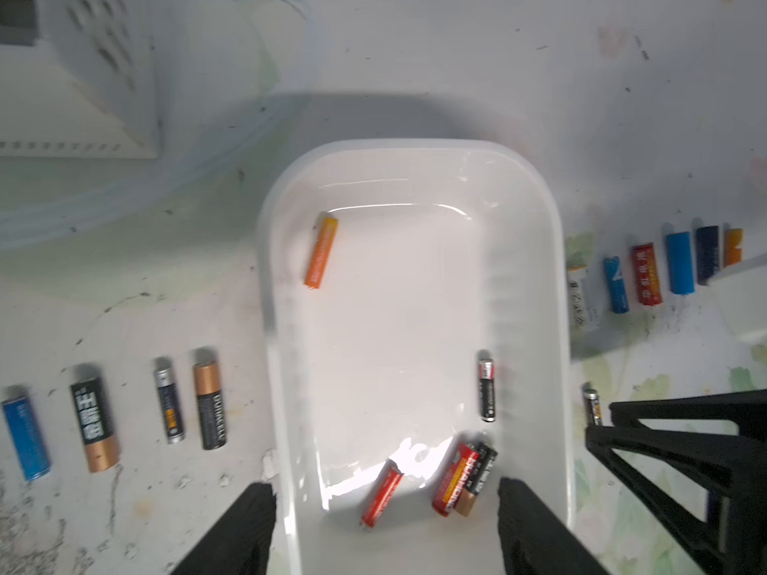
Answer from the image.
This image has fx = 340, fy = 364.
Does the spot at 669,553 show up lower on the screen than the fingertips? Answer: Yep
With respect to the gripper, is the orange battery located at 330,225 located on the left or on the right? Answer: left
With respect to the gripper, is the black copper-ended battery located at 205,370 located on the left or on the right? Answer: left
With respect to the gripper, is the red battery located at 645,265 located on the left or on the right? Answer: right
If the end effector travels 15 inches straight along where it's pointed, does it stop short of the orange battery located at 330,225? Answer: Nope
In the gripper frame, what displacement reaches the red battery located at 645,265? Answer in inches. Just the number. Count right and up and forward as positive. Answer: 8.6, -0.8, 7.8
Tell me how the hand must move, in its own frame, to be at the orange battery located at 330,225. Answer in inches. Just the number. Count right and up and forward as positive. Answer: -1.4, 1.0, 5.9
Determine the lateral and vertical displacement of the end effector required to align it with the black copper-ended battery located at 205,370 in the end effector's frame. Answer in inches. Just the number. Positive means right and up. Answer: -4.2, -1.7
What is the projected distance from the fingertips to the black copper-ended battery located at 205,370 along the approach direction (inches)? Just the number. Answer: 3.9
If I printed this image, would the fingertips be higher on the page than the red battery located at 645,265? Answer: Nope
